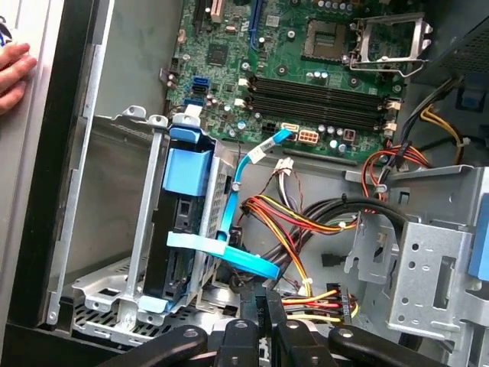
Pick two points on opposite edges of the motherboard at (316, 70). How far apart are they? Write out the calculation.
Physical size ~ 24.1 cm
Edge pixels: (177, 43), (403, 87)
Size in the image = sqrt((403 - 177)**2 + (87 - 43)**2) = 230 px
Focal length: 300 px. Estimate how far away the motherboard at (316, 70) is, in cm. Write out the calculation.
Depth = focal length * physical size / size in the image = 300 * 24.1 / 230 = 31.4 cm
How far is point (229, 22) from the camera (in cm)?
32.3
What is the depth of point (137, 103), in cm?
28.1
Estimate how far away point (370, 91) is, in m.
0.306
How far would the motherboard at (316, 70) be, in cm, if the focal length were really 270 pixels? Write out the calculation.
Depth = focal length * physical size / size in the image = 270 * 24.1 / 230 = 28.3 cm
